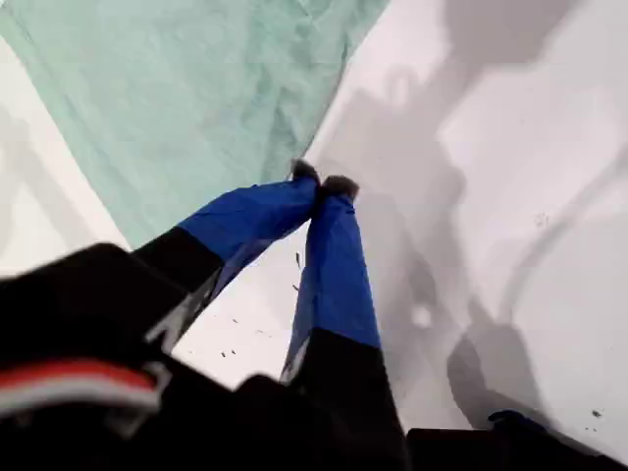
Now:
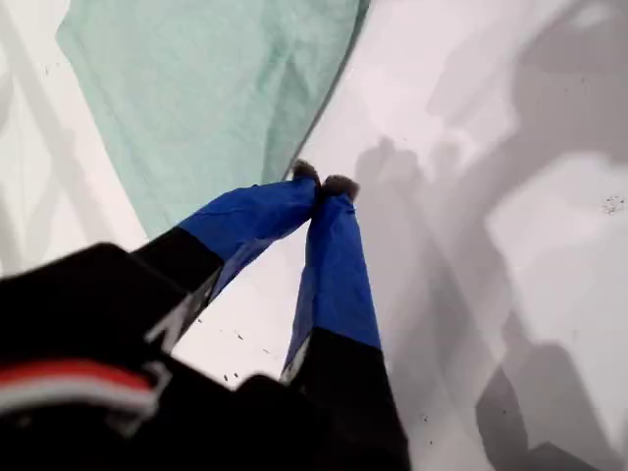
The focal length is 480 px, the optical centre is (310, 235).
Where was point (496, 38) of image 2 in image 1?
[461, 73]
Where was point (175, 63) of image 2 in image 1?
[147, 68]
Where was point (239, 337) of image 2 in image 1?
[234, 320]
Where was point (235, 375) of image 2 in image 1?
[232, 351]
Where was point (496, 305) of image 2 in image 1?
[464, 287]
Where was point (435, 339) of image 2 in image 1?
[414, 314]
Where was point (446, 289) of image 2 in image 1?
[423, 276]
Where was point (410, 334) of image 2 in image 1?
[394, 311]
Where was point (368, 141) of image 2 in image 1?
[351, 153]
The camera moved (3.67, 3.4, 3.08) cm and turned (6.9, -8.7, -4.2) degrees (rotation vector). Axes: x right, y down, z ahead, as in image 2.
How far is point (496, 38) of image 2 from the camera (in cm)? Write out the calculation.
In image 1: (461, 73)
Lens distortion: small
Corrected for the turn = (461, 73) rotated by (-6.9, 8.7, 4.2) degrees = (549, 142)
Disparity in y = 142 − 38 = 104 px
Pixels from centre = 142 − 235 = -93 px
Depth = (focal length × move down − pixels from centre × move ahead) ÷ disparity = (480 × 3.4 − (-93) × 3.08) ÷ 104 = (1632 − (-286.44)) ÷ 104 = 1918.44 ÷ 104 = 18.4 cm
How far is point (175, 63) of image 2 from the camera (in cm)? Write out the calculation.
In image 1: (147, 68)
Lens distortion: small
Corrected for the turn = (147, 68) rotated by (-6.9, 8.7, 4.2) degrees = (239, 127)
Disparity in x = 239 − 175 = 64 px
Pixels from centre = 239 − 310 = -71 px
Depth = (focal length × move right − pixels from centre × move ahead) ÷ disparity = (480 × 3.67 − (-71) × 3.08) ÷ 64 = (1761.6 − (-218.68)) ÷ 64 = 1980.28 ÷ 64 = 30.9 cm
